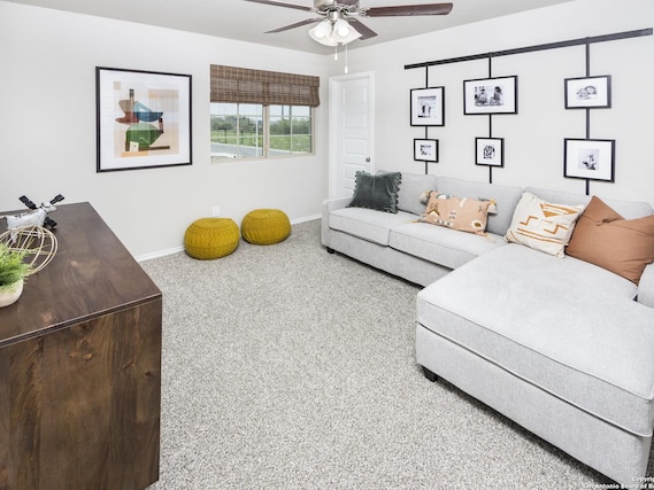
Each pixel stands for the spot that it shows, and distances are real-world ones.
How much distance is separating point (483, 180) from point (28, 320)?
399cm

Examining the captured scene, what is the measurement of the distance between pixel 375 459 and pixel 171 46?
422 centimetres

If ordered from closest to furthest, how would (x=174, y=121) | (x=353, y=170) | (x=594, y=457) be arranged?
(x=594, y=457) → (x=174, y=121) → (x=353, y=170)

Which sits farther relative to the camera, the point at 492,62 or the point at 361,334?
the point at 492,62

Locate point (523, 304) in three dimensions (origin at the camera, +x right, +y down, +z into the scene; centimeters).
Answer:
(100, 30, 214)

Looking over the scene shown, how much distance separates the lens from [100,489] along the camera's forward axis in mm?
1359

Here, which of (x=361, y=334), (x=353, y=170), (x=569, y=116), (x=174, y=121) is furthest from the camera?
(x=353, y=170)

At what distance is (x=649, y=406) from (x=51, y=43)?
4663mm

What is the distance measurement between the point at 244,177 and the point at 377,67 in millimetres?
2103

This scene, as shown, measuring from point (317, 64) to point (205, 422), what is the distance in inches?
194

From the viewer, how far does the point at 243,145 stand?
5.15 metres

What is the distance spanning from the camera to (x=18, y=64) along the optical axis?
334cm

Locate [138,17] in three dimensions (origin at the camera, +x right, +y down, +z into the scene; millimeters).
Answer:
(-1735, -2092, 3743)

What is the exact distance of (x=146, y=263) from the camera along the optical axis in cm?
424

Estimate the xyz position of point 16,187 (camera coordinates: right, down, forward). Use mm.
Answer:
(-2683, -496, 3481)

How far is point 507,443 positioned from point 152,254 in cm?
377

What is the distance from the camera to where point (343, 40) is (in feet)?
8.33

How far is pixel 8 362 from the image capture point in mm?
1117

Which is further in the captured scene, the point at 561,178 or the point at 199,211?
the point at 199,211

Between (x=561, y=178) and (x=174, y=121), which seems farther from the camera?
(x=174, y=121)

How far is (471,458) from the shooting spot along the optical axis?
71.3 inches

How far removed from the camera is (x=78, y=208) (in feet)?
9.71

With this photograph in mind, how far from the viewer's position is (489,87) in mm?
4007
